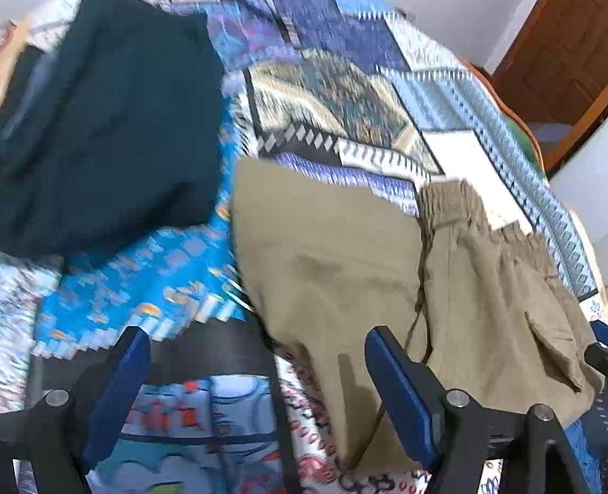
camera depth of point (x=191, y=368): 0.14 m.
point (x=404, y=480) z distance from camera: 0.11 m.
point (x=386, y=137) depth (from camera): 0.32 m.
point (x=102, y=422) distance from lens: 0.06 m.
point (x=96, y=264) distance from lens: 0.25 m.
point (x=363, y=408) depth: 0.12 m.
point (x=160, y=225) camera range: 0.24 m.
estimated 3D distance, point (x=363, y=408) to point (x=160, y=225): 0.20 m.
